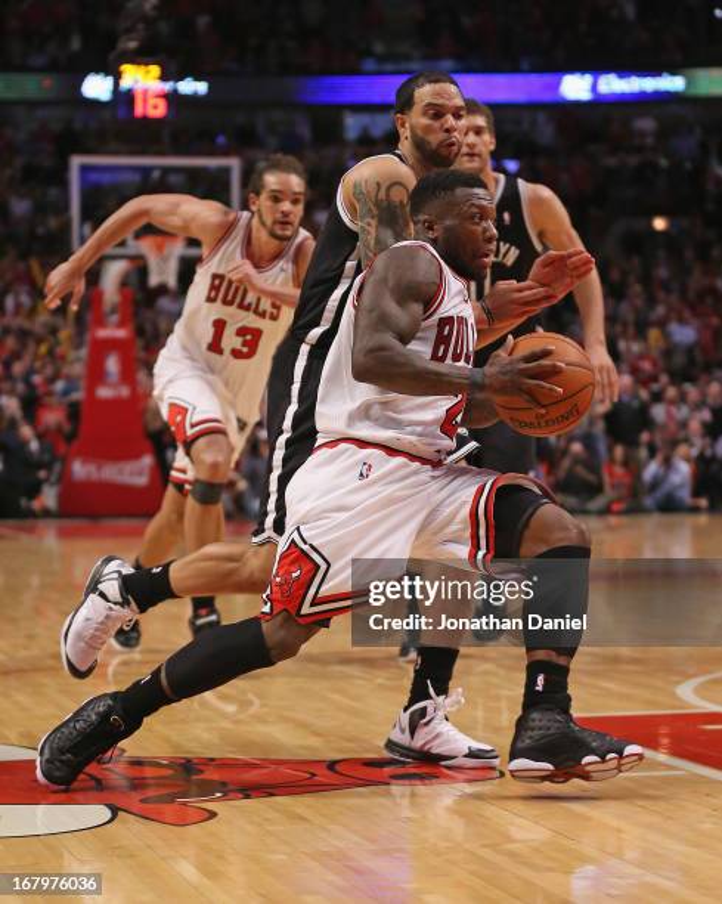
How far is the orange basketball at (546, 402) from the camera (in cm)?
452.0
